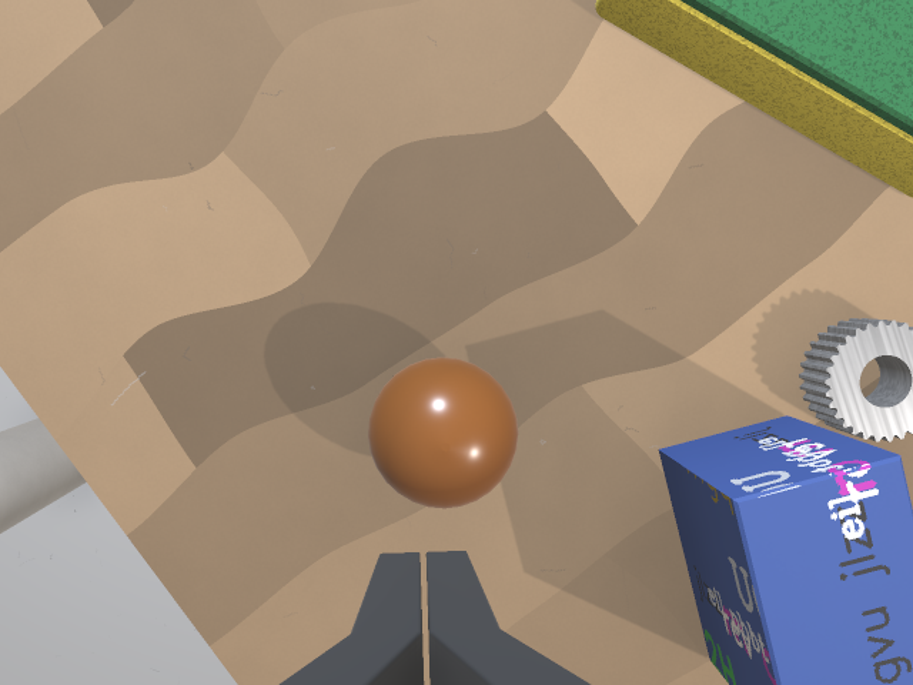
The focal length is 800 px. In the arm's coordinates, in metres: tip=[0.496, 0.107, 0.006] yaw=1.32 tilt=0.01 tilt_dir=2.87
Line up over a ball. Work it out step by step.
Ball: at (442, 433)
Spot straight below the gripper: (420, 476)
Offset right in the picture ≈ 0.005 m
Offset up in the picture ≈ 0.012 m
Picture right, in the arm's axes = (cos(yaw), sin(yaw)) = (cos(1.32), sin(1.32)) = (0.248, 0.969)
Picture up, in the arm's axes = (-sin(yaw), cos(yaw)) = (-0.969, 0.248)
Move = offset right × picture right + offset up × picture up = 0.005 × (0.248, 0.969) + 0.012 × (-0.969, 0.248) = (-0.010, 0.008) m
Target = tip + move = (0.496, 0.107) + (-0.010, 0.008) = (0.486, 0.115) m
Length of the move = √((-0.010)² + 0.008²) = 0.013 m
Lined up already (within 0.02 m)? 0.013 < 0.02, so yes
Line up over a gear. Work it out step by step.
Gear: at (896, 384)
Spot straight below the gripper: (420, 476)
Offset right in the picture ≈ 0.135 m
Offset up in the picture ≈ 0.015 m
Picture right, in the arm's axes = (cos(yaw), sin(yaw)) = (cos(1.32), sin(1.32)) = (0.248, 0.969)
Picture up, in the arm's axes = (-sin(yaw), cos(yaw)) = (-0.969, 0.248)
Move = offset right × picture right + offset up × picture up = 0.135 × (0.248, 0.969) + 0.015 × (-0.969, 0.248) = (0.019, 0.135) m
Target = tip + move = (0.496, 0.107) + (0.019, 0.135) = (0.515, 0.242) m
Length of the move = √(0.019² + 0.135²) = 0.136 m
Lined up already (within 0.02 m)? 0.136 ≥ 0.02, so no
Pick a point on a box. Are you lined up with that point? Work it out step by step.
Box: at (803, 558)
Spot straight below the gripper: (420, 476)
Offset right in the picture ≈ 0.085 m
Offset up in the picture ≈ -0.016 m
Picture right, in the arm's axes = (cos(yaw), sin(yaw)) = (cos(1.32), sin(1.32)) = (0.248, 0.969)
Picture up, in the arm's axes = (-sin(yaw), cos(yaw)) = (-0.969, 0.248)
Move = offset right × picture right + offset up × picture up = 0.085 × (0.248, 0.969) + (-0.016) × (-0.969, 0.248) = (0.037, 0.078) m
Target = tip + move = (0.496, 0.107) + (0.037, 0.078) = (0.533, 0.185) m
Length of the move = √(0.037² + 0.078²) = 0.086 m
Lined up (within 0.02 m)? 0.086 ≥ 0.02, so no
